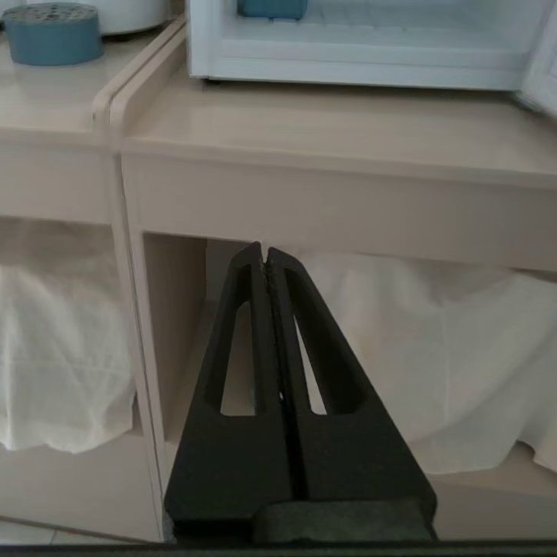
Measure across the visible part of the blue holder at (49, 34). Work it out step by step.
Physical size ≈ 11.3 cm
Edge pixels: (6, 37), (99, 31)
Size in the image = sqrt((99 - 6)^2 + (37 - 31)^2) = 93 px
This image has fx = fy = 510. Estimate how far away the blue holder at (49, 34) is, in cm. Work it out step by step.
Depth = focal length * physical size / size in the image = 510 * 11.3 / 93 = 62.0 cm
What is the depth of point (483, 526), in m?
0.798
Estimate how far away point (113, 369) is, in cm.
79.2
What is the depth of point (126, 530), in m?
0.997
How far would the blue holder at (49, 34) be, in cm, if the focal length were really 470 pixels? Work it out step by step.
Depth = focal length * physical size / size in the image = 470 * 11.3 / 93 = 57.1 cm
